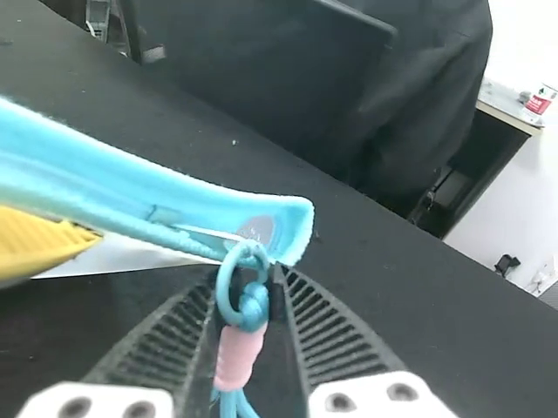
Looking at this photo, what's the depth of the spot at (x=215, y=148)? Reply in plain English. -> Seen from the camera, the spot at (x=215, y=148) lies at a depth of 42.4 cm.
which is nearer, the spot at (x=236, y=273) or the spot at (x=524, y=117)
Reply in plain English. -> Comparing the spot at (x=236, y=273) with the spot at (x=524, y=117), the nearer to the camera is the spot at (x=236, y=273).
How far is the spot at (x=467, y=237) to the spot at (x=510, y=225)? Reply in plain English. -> The spot at (x=510, y=225) lies at a distance from the spot at (x=467, y=237) of about 11.5 cm.
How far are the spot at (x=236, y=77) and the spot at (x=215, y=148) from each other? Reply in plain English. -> As the crow flies, the spot at (x=236, y=77) to the spot at (x=215, y=148) is 13.1 cm.
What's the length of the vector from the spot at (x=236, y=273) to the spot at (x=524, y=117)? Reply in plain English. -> Measured point to point, the spot at (x=236, y=273) and the spot at (x=524, y=117) are 99.6 cm apart.
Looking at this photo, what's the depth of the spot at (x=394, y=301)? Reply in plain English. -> The spot at (x=394, y=301) has a depth from the camera of 32.9 cm.
